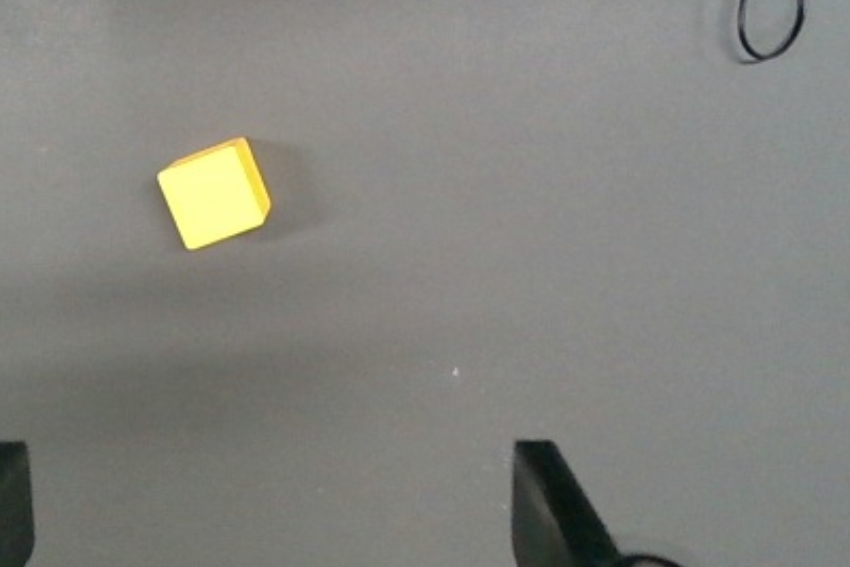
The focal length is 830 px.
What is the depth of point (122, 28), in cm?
52.5
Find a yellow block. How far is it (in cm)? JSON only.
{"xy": [215, 196], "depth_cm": 48.9}
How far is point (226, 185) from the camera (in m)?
0.488
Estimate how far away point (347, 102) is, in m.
0.525
